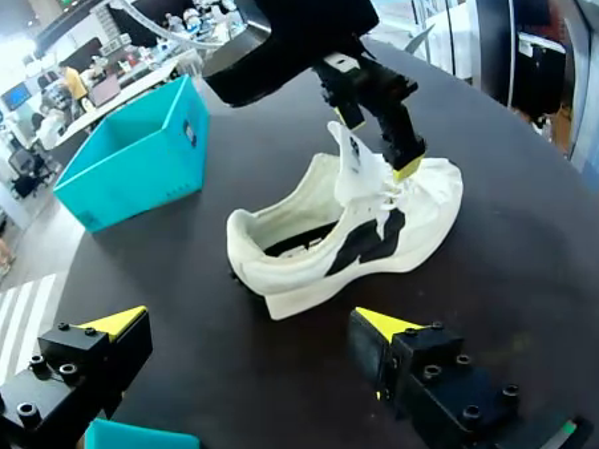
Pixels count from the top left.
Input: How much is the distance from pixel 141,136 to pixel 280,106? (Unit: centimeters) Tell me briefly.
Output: Measured point to point, pixel 141,136 and pixel 280,106 are 44 cm apart.
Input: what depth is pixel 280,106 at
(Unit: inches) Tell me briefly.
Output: The camera is separated from pixel 280,106 by 25 in.
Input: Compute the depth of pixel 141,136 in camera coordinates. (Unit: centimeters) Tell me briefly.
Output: In this image, the depth of pixel 141,136 is roughly 72 cm.
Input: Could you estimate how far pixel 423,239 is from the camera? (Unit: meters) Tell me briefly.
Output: From the viewpoint of this photo, pixel 423,239 is 0.28 m away.
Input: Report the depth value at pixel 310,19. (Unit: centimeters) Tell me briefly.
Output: From the viewpoint of this photo, pixel 310,19 is 12 cm away.
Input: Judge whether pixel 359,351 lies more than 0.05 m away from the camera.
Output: yes
